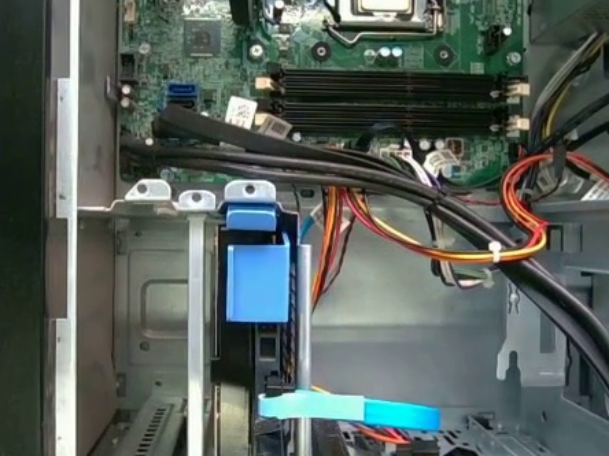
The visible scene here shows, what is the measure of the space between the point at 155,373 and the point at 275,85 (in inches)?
7.36

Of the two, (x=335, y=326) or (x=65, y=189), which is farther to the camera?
(x=335, y=326)

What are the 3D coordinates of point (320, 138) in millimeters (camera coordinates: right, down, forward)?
(9, -53, 323)

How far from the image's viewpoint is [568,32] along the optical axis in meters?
0.334

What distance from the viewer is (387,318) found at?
0.348m

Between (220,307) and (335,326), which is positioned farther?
(335,326)

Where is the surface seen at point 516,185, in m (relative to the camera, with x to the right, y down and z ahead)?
(0.126, -0.025, 0.332)

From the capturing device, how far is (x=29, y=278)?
15.8 cm

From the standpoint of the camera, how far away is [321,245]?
0.277m

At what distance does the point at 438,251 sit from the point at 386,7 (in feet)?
0.529

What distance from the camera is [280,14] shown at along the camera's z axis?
323 millimetres

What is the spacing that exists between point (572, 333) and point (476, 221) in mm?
64

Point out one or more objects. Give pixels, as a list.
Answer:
- blue data cable (346, 408)

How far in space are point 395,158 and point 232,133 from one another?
99 mm

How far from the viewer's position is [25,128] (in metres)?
0.158

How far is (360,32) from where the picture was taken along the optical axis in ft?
1.084

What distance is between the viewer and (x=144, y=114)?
0.316 m

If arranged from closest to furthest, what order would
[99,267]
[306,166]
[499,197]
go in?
[306,166]
[99,267]
[499,197]
